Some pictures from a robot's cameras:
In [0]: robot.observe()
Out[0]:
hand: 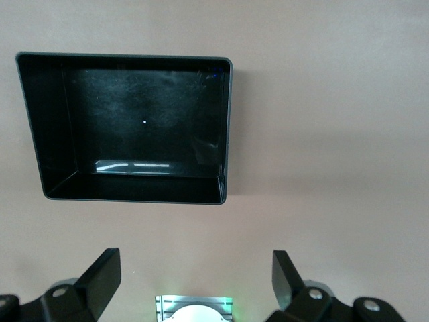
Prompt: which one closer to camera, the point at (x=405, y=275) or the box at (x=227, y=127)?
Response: The box at (x=227, y=127) is nearer.

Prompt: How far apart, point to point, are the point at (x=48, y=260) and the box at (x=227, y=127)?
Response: About 552 mm.

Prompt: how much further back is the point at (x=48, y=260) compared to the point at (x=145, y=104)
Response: Around 123 mm, I think.

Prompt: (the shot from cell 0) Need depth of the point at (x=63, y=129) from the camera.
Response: Estimated at 495 mm.

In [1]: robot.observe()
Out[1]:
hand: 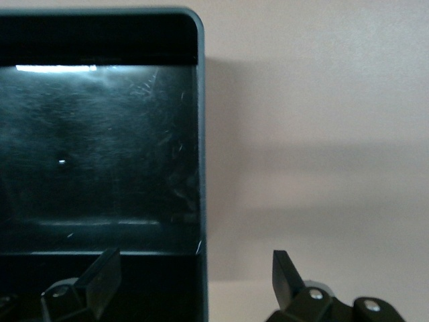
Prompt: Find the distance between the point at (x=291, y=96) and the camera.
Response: It's roughly 266 mm from the lens.

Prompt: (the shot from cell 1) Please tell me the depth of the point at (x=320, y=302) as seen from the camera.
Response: 100 mm from the camera.

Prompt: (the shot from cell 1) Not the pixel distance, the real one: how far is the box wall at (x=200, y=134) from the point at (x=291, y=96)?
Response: Around 139 mm, point to point.

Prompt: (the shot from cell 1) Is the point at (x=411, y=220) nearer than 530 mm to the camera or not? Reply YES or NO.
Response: YES

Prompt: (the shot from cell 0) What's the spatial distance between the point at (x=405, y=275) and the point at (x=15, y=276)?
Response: Looks like 956 mm.

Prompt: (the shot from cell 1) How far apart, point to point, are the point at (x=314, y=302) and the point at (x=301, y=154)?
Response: Somewhere around 198 mm.

